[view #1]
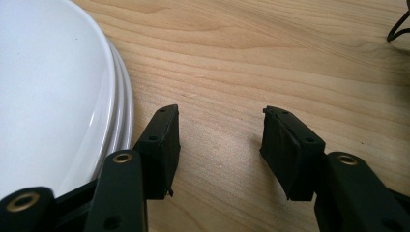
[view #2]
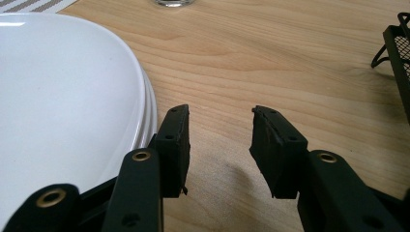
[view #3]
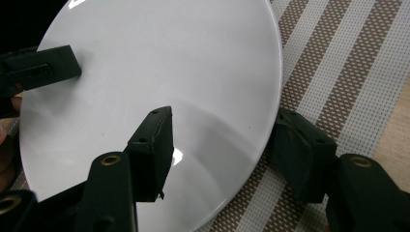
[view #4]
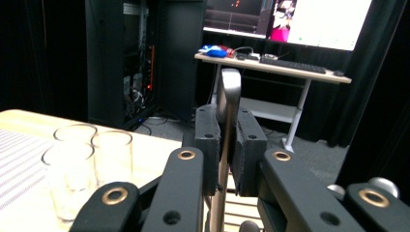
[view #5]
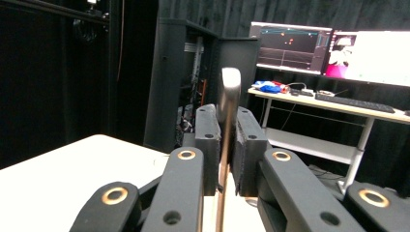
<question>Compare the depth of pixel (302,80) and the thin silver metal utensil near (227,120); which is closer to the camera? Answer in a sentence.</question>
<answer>Comparing pixel (302,80) and the thin silver metal utensil near (227,120), the smaller distance from the camera belongs to the thin silver metal utensil near (227,120).</answer>
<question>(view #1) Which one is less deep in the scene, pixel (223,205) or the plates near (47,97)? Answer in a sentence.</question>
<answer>Between the plates near (47,97) and pixel (223,205), the nearer to the camera turns out to be pixel (223,205).</answer>
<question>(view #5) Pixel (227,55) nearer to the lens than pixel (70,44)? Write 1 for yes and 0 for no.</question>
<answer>0</answer>
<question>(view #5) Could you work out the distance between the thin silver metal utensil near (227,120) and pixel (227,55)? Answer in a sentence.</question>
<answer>The estimated distance from pixel (227,55) to the thin silver metal utensil near (227,120) is 185.4cm.</answer>
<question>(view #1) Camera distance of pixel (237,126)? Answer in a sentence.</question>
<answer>Pixel (237,126) is at a depth of 11.4cm.</answer>
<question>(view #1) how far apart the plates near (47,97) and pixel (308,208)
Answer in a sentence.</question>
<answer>The real-world distance between the plates near (47,97) and pixel (308,208) is approximately 14.4cm.</answer>
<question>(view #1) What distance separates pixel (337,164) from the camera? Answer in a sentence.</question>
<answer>Seen from the camera, pixel (337,164) lies at a depth of 6.2cm.</answer>
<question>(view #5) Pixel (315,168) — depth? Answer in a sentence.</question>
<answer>Looking through the camera, pixel (315,168) is about 198.3cm away.</answer>
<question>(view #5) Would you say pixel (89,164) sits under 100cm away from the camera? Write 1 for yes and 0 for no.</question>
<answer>1</answer>
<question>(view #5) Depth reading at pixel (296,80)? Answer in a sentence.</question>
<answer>Looking through the camera, pixel (296,80) is about 183.2cm away.</answer>
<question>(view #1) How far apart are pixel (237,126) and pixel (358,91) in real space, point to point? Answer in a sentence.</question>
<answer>The direct distance between pixel (237,126) and pixel (358,91) works out to 7.9cm.</answer>
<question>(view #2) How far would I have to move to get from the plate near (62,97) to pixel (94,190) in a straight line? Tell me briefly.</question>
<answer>Straight-line distance, the plate near (62,97) to pixel (94,190): 10.9cm.</answer>
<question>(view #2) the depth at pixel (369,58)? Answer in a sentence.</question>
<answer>Relative to the camera, pixel (369,58) sits at a depth of 18.0cm.</answer>
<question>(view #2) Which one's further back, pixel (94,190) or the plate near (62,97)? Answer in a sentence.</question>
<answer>For pixel (94,190) versus the plate near (62,97), the deeper object is the plate near (62,97).</answer>
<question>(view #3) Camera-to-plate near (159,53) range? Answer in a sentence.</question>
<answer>Measured from the camera, the plate near (159,53) is 15.1cm away.</answer>
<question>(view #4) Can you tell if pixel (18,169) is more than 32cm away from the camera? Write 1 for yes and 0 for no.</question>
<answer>1</answer>
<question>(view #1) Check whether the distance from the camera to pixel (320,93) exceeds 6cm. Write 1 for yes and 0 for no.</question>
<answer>1</answer>
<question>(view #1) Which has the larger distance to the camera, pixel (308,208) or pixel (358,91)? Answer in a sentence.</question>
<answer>As for pixel (308,208) and pixel (358,91), the farther away is pixel (358,91).</answer>
